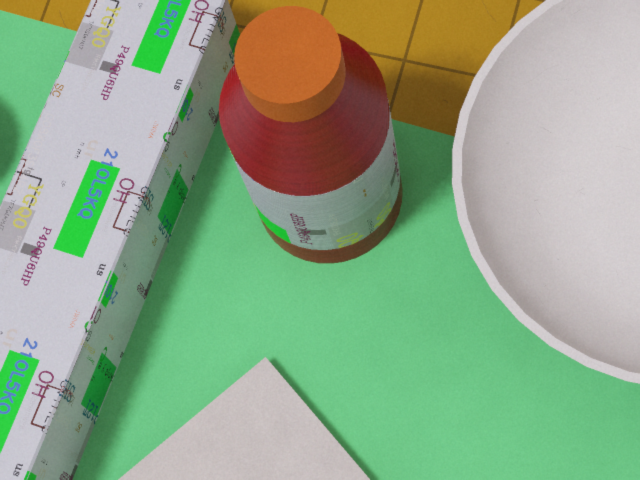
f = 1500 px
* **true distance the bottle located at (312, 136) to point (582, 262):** 11.8 centimetres
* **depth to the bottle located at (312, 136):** 43.0 centimetres
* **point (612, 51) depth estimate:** 50.9 centimetres
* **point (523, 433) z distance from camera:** 48.6 centimetres
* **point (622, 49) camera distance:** 50.9 centimetres
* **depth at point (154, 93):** 49.4 centimetres
